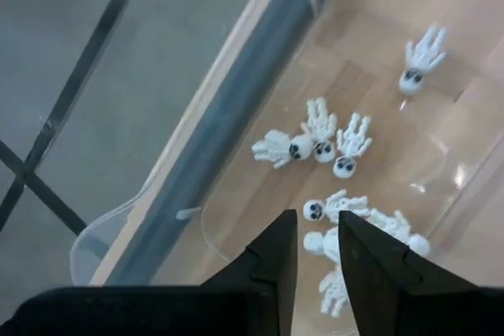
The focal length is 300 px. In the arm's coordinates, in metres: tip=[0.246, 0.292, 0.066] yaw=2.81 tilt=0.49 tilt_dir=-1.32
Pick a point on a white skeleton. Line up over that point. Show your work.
White skeleton: at (426, 57)
Where the gripper would land: (341, 209)
Offset right in the image ≈ 0.047 m
Offset up in the image ≈ 0.083 m
Image right, in the arm's axes = (cos(yaw), sin(yaw)) = (cos(2.81), sin(2.81)) = (-0.946, 0.326)
Image up, in the arm's axes = (-sin(yaw), cos(yaw)) = (-0.326, -0.946)
Move = offset right · image right + offset up · image up = 0.047 · (-0.946, 0.326) + 0.083 · (-0.326, -0.946) = (-0.072, -0.063) m
New position = tip + move = (0.246, 0.292) + (-0.072, -0.063) = (0.174, 0.229) m
Length of the move = √((-0.072)² + (-0.063)²) = 0.096 m
Already lined up (within 0.02 m)? 0.096 ≥ 0.02, so no
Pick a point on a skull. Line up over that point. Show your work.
Skull: at (345, 164)
Where the gripper would land: (341, 209)
Offset right in the image ≈ 0.004 m
Offset up in the image ≈ 0.025 m
Image right, in the arm's axes = (cos(yaw), sin(yaw)) = (cos(2.81), sin(2.81)) = (-0.946, 0.326)
Image up, in the arm's axes = (-sin(yaw), cos(yaw)) = (-0.326, -0.946)
Move = offset right · image right + offset up · image up = 0.004 · (-0.946, 0.326) + 0.025 · (-0.326, -0.946) = (-0.012, -0.022) m
New position = tip + move = (0.246, 0.292) + (-0.012, -0.022) = (0.234, 0.270) m
Length of the move = √((-0.012)² + (-0.022)²) = 0.025 m
Already lined up (within 0.02 m)? 0.025 ≥ 0.02, so no
